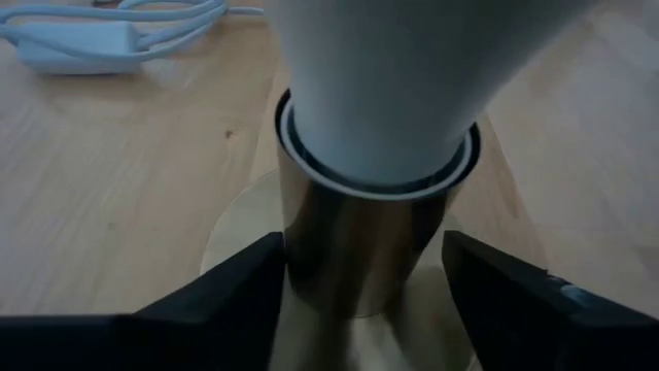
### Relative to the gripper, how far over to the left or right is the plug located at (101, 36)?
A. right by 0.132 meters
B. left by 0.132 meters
B. left by 0.132 meters

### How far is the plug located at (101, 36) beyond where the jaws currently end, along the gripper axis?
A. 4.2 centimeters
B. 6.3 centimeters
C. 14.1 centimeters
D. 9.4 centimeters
D. 9.4 centimeters

